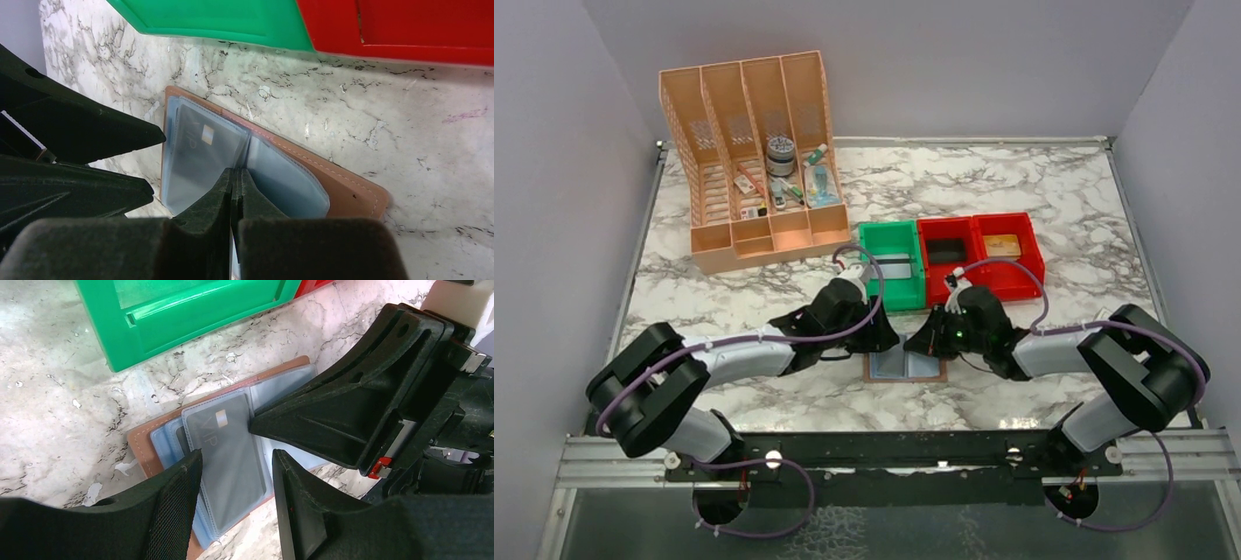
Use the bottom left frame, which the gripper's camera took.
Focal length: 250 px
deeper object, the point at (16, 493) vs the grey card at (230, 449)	grey card at (230, 449)
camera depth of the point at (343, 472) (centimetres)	28.4
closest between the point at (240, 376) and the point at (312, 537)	point at (312, 537)
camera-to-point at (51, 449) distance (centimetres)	12.9
